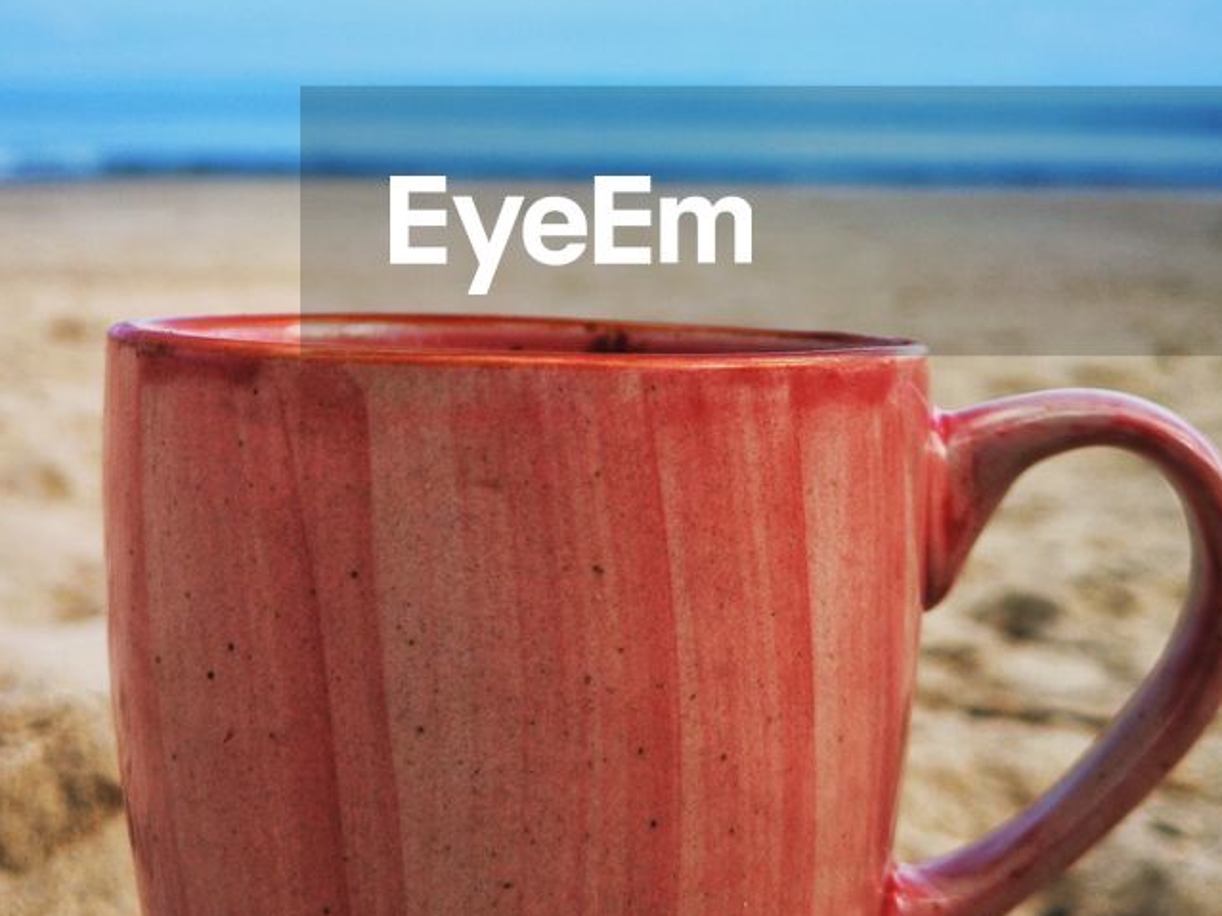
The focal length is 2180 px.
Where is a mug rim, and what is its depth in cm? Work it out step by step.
Location: (490, 335)
Endpoints: (109, 335), (924, 350)
Apparent size = √((924 - 109)² + (350 - 335)²) = 815 px
Physical size ≈ 9.3 cm
Distance from the camera = focal length · physical size / apparent size = 2180 · 9.3 / 815 = 24.9 cm
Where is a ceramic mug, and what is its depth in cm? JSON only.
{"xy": [557, 767], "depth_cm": 19.3}
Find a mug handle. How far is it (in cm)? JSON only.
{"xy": [1136, 727], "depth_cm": 23.7}
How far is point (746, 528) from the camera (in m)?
0.198
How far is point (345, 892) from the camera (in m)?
0.196
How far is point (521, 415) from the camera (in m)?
0.192
